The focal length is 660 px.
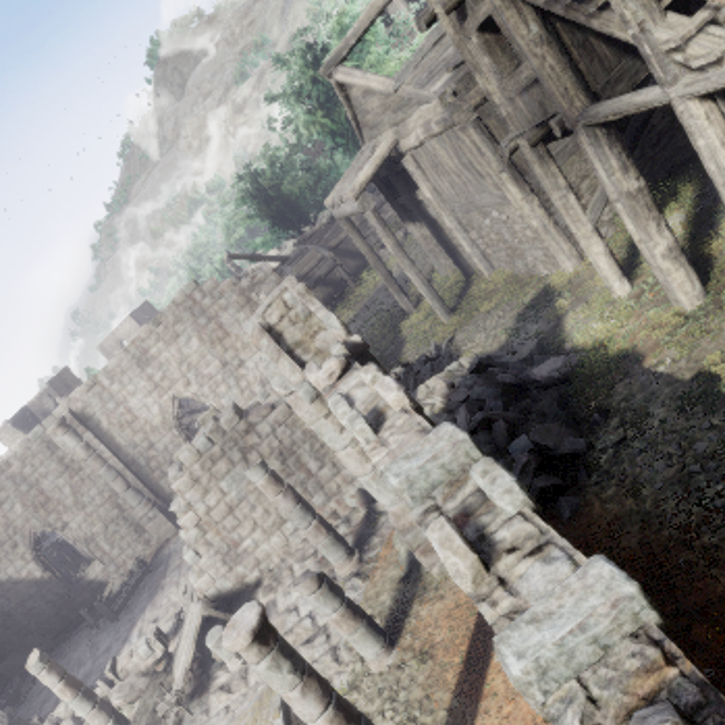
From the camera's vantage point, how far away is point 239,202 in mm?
55802

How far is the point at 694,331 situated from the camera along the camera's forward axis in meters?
12.4

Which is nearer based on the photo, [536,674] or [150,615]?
[536,674]

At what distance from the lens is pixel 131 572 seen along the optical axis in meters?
26.1

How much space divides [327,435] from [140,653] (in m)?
10.5

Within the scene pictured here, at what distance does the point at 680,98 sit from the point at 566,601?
8039mm

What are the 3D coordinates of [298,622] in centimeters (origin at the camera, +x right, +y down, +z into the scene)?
(-152, 592, 1463)

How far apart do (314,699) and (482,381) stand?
9985 millimetres

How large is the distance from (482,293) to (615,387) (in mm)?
9720

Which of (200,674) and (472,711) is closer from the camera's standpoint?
(472,711)

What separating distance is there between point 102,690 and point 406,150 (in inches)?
723

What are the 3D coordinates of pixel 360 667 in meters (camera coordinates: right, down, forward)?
(-0.09, 5.60, 11.85)

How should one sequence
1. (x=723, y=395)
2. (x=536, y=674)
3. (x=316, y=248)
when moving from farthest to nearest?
(x=316, y=248)
(x=723, y=395)
(x=536, y=674)

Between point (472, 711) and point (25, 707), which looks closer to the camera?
point (472, 711)

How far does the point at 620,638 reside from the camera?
3.50m

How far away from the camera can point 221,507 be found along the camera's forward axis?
17.0 metres

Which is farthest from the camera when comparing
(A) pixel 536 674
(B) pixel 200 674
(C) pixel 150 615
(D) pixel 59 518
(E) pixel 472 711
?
(D) pixel 59 518

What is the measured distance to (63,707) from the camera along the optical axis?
57.5ft

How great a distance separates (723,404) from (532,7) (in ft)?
21.8

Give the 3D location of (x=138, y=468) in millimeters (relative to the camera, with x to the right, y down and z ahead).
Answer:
(-9282, 4387, 26015)

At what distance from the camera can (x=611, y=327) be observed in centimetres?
1432

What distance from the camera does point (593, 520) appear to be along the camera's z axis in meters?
10.6

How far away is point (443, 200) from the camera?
72.6 ft
